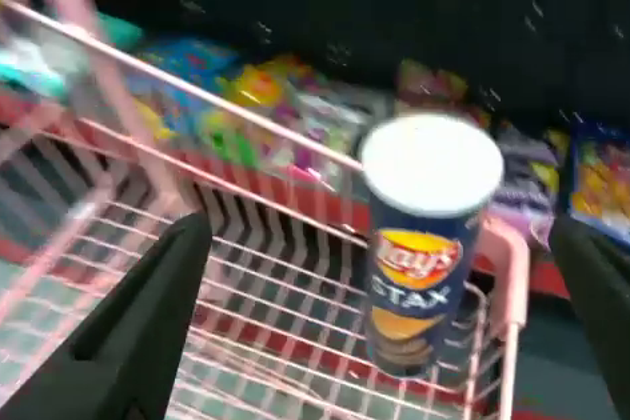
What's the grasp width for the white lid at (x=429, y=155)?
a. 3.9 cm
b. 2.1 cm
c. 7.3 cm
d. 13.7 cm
c
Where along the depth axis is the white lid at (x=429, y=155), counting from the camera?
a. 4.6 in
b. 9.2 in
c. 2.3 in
b
